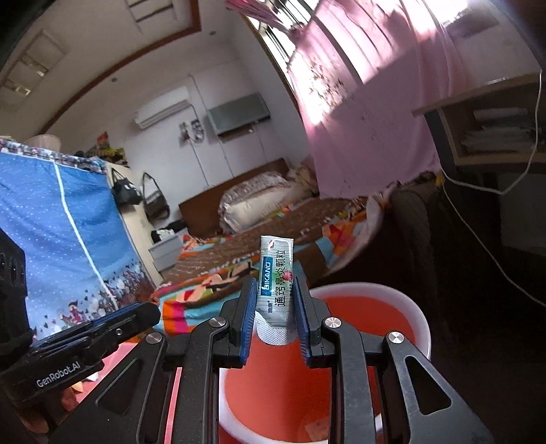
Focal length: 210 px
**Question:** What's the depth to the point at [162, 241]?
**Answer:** 81.2 inches.

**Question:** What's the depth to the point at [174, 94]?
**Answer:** 83.6 inches.

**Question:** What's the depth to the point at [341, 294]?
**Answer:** 12.4 inches.

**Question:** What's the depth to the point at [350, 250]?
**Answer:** 23.6 inches.

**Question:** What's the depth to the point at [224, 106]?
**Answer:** 91.6 inches.

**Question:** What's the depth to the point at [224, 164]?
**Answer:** 99.1 inches.

